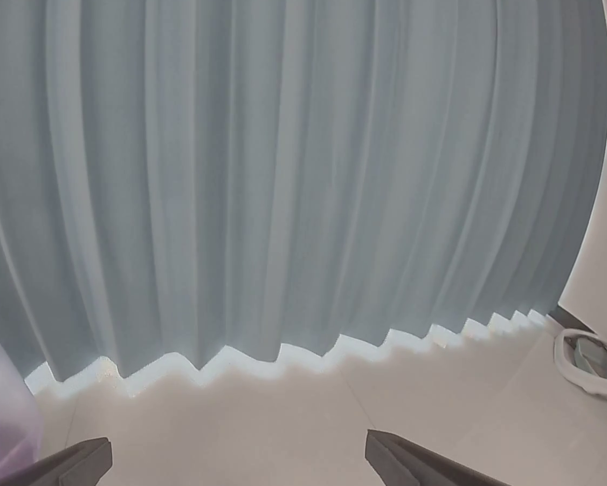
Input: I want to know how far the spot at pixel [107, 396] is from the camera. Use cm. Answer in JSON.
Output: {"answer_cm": 55.0}
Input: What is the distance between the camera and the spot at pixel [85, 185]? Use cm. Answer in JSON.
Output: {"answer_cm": 43.2}
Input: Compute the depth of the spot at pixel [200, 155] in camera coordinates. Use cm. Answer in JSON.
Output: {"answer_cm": 50.8}
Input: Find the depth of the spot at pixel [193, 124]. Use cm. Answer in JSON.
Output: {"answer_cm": 47.7}
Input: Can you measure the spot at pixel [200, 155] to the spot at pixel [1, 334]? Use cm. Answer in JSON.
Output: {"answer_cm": 69.6}
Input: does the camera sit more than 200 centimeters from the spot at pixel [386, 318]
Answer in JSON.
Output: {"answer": false}
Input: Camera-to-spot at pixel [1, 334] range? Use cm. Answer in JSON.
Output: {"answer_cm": 42.6}
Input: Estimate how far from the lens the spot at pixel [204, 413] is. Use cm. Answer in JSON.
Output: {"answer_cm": 57.5}
